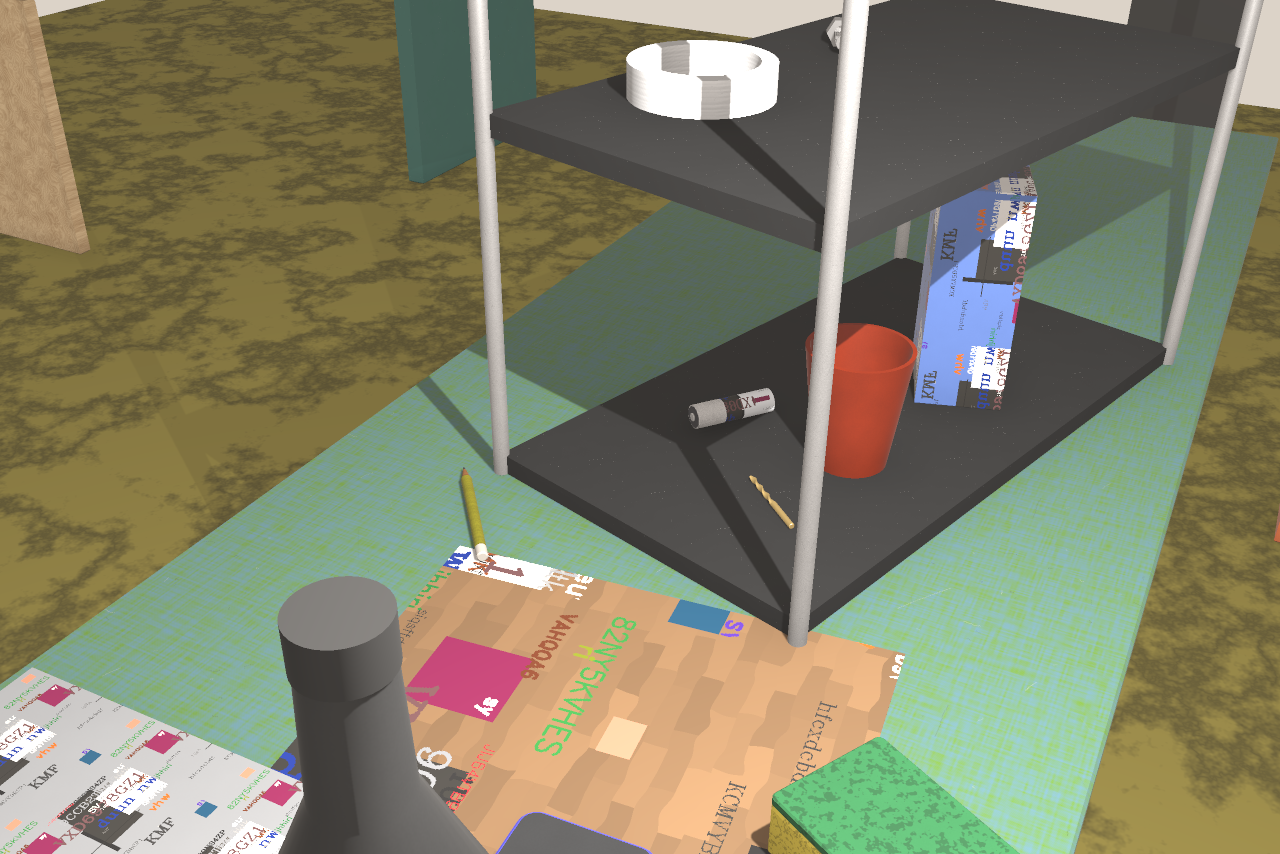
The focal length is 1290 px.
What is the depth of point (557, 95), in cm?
84.1
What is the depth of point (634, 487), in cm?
90.0
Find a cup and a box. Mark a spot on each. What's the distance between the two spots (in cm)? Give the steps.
Cup: at (865, 396), depth: about 86.9 cm
Box: at (972, 293), depth: about 95.2 cm
Offset in the image plane: about 12.2 cm
Depth offset = 95.2 - 86.9 = 8.3 cm
Total distance = sqrt(offset in the image plane^2 + depth offset^2) = sqrt(12.2^2 + 8.3^2) = 14.8 cm
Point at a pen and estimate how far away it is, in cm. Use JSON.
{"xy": [474, 517], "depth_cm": 87.9}
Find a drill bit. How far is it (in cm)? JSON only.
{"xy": [773, 503], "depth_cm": 87.8}
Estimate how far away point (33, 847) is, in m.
0.625
